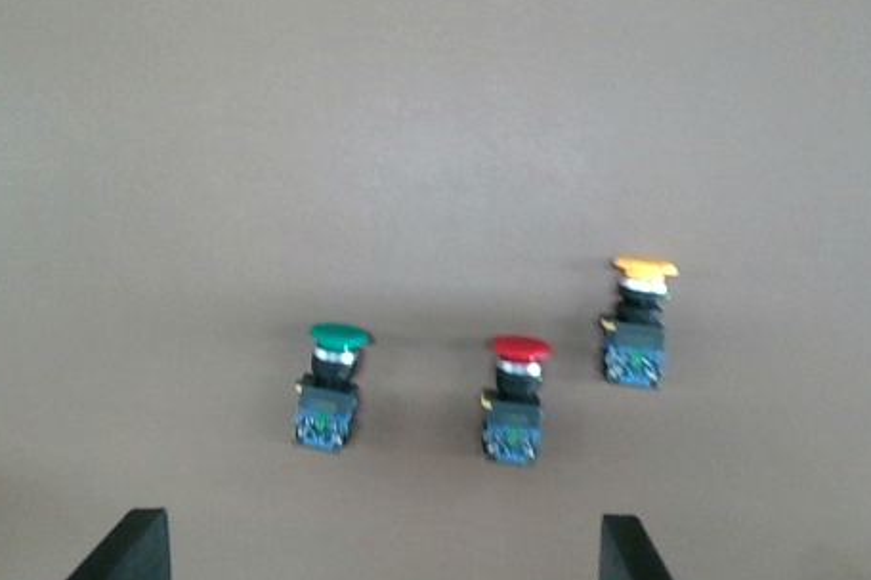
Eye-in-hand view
Question: How big is the gap between the gripper tips and the red-capped button located at (514, 348)?
[A] 31.4 centimetres [B] 51.3 centimetres [C] 19.2 centimetres [D] 83.9 centimetres
Answer: A

Question: how much further forward from the fingertips to the green-capped button located at (331, 336)
[A] 20.6 centimetres [B] 45.8 centimetres [C] 30.7 centimetres [D] 68.3 centimetres
Answer: C

Question: Looking at the gripper, is the green-capped button located at (331, 336) off to its left or its right?
[A] right [B] left
Answer: B

